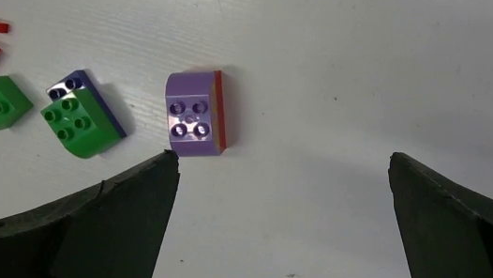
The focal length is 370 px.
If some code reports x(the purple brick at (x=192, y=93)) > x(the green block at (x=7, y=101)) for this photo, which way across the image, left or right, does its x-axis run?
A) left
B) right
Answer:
B)
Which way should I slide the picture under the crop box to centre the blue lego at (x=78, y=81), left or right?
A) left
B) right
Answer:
B)
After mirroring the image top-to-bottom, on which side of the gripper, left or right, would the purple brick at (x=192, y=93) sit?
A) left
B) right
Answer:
A)
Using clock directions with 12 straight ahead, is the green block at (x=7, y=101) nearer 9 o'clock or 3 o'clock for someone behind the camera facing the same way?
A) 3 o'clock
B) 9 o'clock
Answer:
B)
